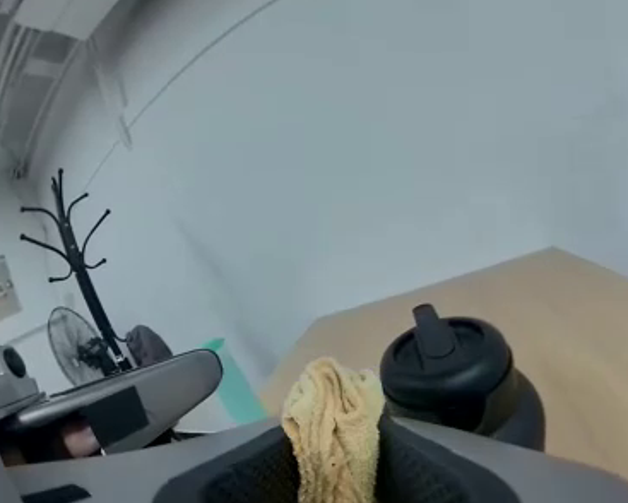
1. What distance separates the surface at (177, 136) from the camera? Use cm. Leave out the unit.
135.2
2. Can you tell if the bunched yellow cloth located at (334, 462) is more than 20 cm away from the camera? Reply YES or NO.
NO
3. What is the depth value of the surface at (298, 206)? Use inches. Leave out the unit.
45.4
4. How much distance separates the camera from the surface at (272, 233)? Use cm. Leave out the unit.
122.0
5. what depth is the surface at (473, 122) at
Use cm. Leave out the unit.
84.0
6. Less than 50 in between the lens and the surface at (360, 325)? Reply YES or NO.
YES
